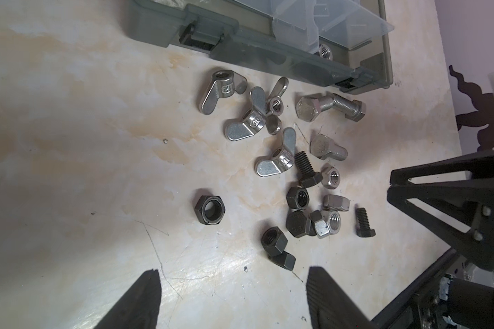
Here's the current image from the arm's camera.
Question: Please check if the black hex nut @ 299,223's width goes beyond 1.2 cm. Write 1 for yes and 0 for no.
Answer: 1

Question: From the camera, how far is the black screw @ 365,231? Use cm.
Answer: 27.9 cm.

